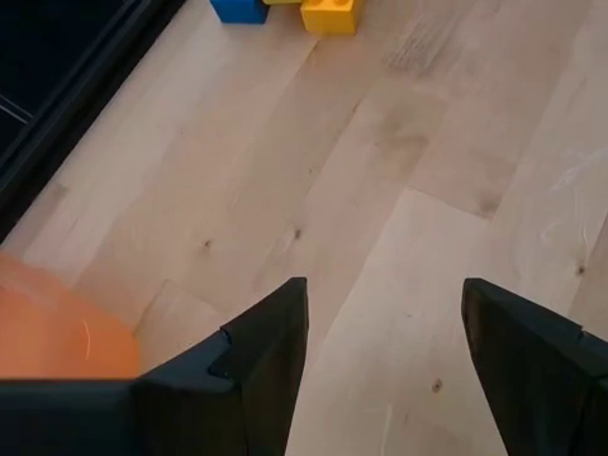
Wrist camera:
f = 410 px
Question: Is the distance from the camera to the spot at pixel (398,98) greater than the distance to the spot at pixel (526,148)? Reply YES or NO.
Answer: YES.

Question: In this picture, how far from the camera is the spot at pixel (194,241)?
Answer: 23.7 cm.

Question: Out of the spot at pixel (393,404) and the spot at pixel (386,221), which is closer in?
Answer: The spot at pixel (393,404).

Question: Which is nearer to us in this shot, the spot at pixel (190,281) or the spot at pixel (527,355)?
Answer: The spot at pixel (527,355).

